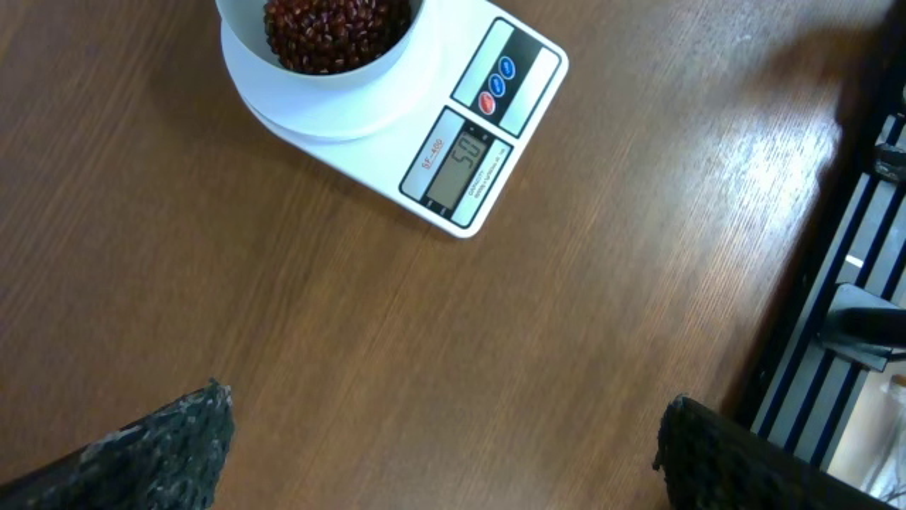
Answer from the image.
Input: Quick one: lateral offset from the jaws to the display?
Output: Right by 0.010 m
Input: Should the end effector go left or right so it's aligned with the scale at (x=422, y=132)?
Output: Left
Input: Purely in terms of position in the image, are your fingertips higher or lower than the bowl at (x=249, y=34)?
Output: Lower
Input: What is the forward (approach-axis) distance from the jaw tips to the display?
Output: 0.246 m
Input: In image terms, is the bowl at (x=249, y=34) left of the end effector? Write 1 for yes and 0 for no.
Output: 1
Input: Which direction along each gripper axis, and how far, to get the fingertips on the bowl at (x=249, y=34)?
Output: Left by 0.120 m; up by 0.071 m; forward by 0.229 m
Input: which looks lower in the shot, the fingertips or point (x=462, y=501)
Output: Point (x=462, y=501)
